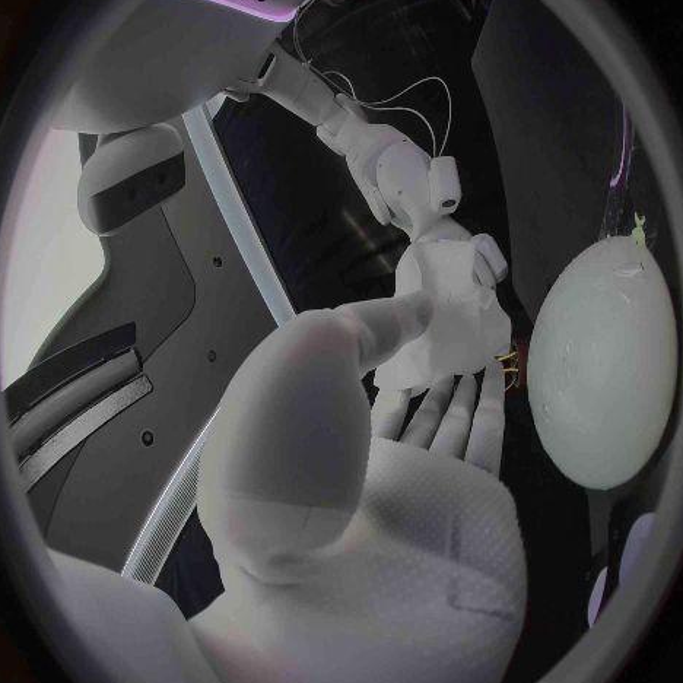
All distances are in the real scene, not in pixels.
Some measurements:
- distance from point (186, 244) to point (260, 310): 0.7 m
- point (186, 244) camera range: 1.0 m
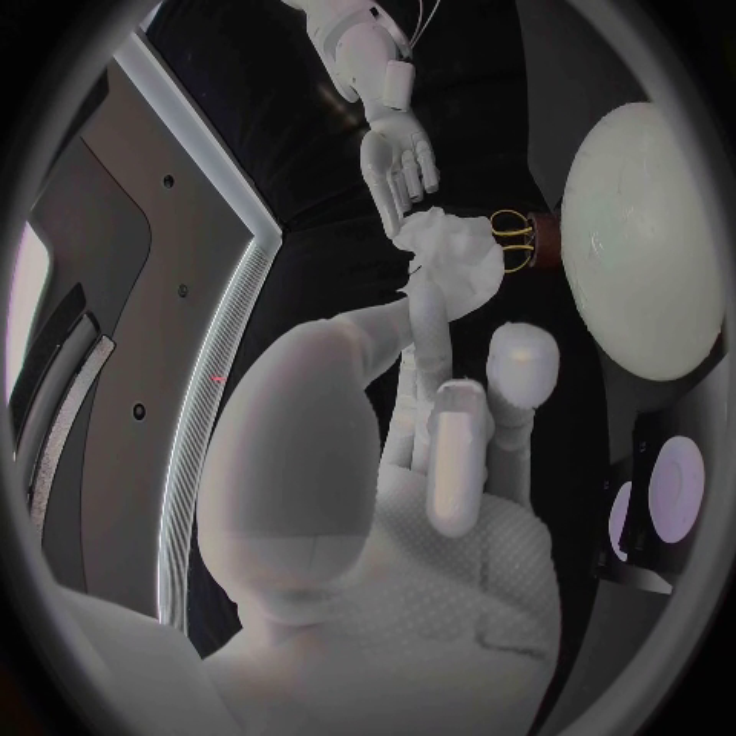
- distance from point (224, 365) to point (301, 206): 1.0 m
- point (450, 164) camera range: 0.8 m
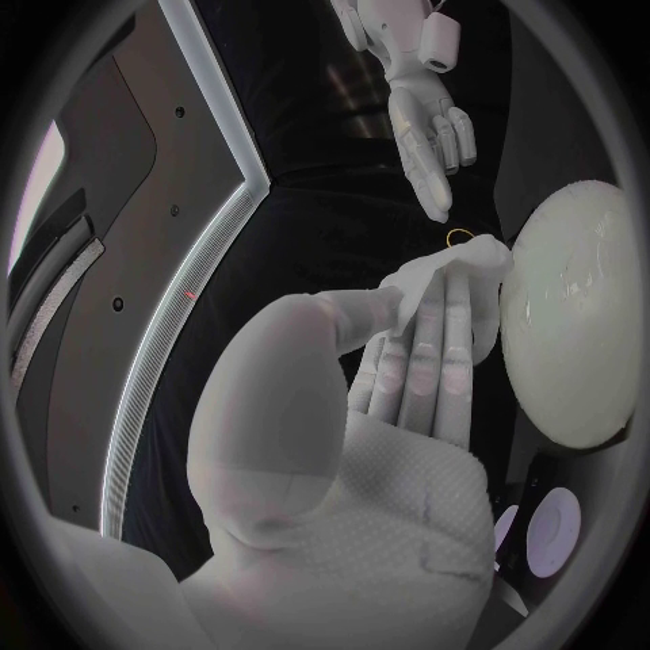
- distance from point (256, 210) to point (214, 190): 0.4 m
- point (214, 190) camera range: 1.1 m
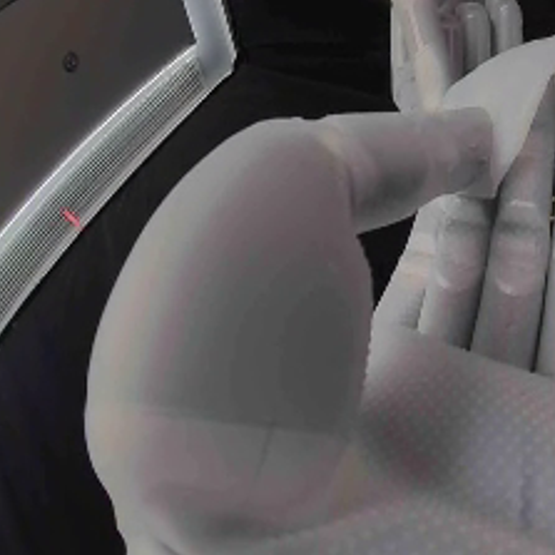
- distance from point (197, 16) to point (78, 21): 0.5 m
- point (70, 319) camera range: 1.2 m
